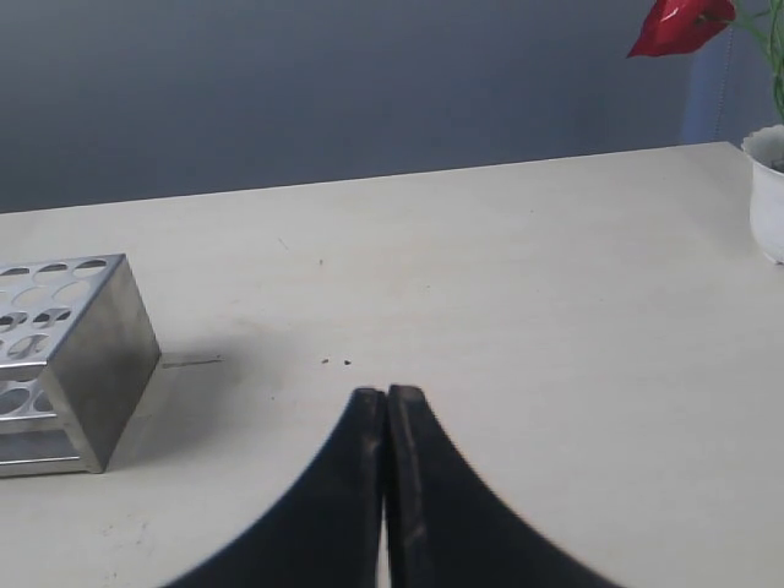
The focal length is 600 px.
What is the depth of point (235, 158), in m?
0.97
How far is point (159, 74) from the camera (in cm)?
89.8
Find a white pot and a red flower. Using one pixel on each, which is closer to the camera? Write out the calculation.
White pot: at (763, 146), depth ≈ 49.2 cm
Red flower: at (679, 25), depth ≈ 62.3 cm
Comparison: 49.2 < 62.3
Closer to the camera: white pot
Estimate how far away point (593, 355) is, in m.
0.40
